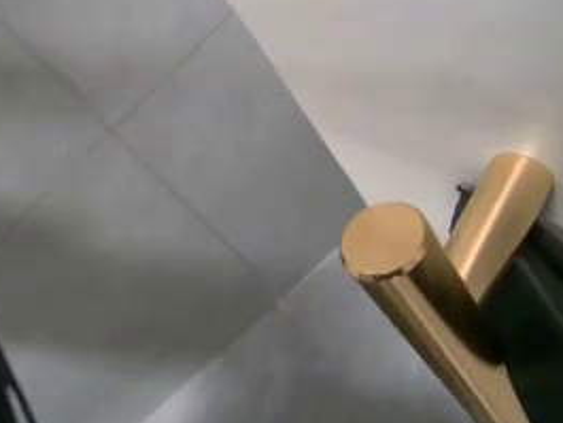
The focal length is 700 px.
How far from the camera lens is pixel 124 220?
0.77m

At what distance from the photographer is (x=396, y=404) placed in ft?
3.09

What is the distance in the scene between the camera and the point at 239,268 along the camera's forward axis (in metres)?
0.89

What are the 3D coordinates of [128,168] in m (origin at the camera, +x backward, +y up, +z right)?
(-0.731, 0.046, -0.163)

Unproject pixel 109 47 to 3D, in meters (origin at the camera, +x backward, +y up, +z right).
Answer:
(-0.641, 0.154, -0.161)

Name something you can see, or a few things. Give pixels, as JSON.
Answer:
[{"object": "handle", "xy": [447, 266]}]

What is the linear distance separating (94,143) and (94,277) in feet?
0.59

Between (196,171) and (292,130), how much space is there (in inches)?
4.54

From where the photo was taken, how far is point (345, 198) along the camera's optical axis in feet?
2.95

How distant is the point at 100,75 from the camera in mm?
654

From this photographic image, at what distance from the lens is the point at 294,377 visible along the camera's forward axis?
103.3 cm

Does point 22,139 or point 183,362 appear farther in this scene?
point 183,362

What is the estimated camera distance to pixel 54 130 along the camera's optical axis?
0.66 m

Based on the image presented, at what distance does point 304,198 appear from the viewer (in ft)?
2.85

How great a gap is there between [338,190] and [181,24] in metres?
0.32

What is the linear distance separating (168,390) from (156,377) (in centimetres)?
3.8
